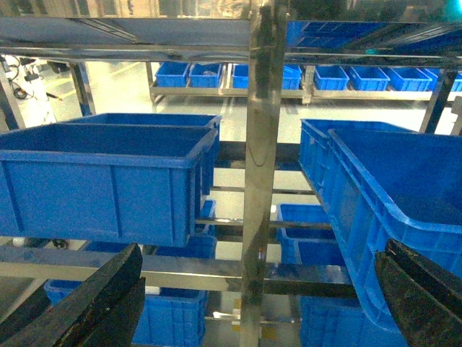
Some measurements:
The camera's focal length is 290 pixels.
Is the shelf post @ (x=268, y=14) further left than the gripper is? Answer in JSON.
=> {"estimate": false}
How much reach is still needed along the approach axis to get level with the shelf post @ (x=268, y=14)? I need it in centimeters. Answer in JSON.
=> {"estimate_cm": 25.9}
